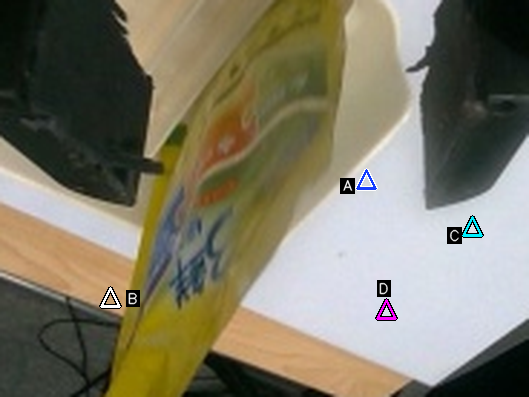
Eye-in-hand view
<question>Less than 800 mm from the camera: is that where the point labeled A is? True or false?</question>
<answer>True</answer>
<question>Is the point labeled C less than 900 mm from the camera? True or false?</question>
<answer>True</answer>
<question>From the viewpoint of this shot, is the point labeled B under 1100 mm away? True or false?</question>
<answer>True</answer>
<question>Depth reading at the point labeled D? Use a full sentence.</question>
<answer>From where the picture was taken, the point labeled D is about 496 mm away.</answer>
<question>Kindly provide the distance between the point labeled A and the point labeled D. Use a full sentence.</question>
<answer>The straight-line distance between the point labeled A and the point labeled D is 138 mm.</answer>
